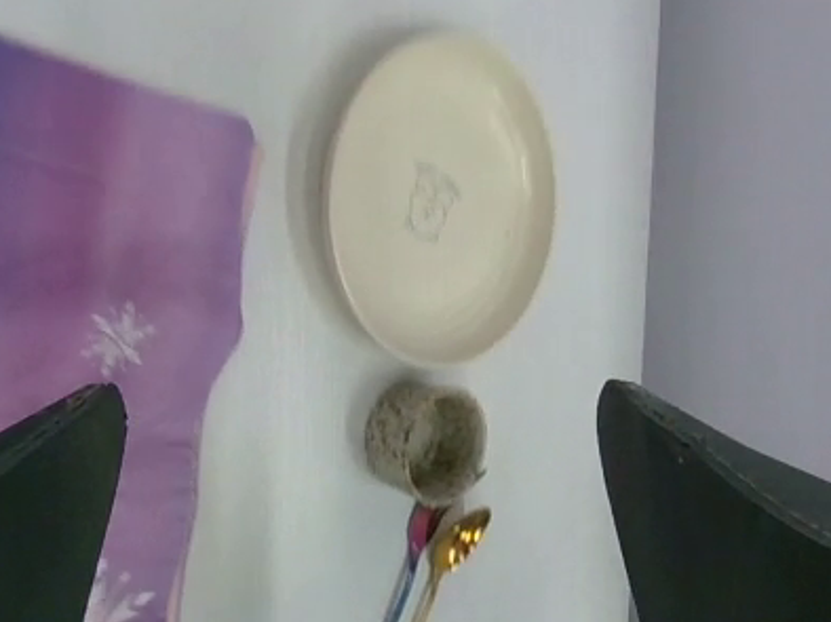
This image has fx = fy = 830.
Horizontal direction the small speckled cup must be moved in the image to align with the gripper: left.
Vertical direction in the photo, the small speckled cup to the plate at (x=437, y=192): up.
Side of the gripper the plate at (x=437, y=192) is on (as seen in the image): right
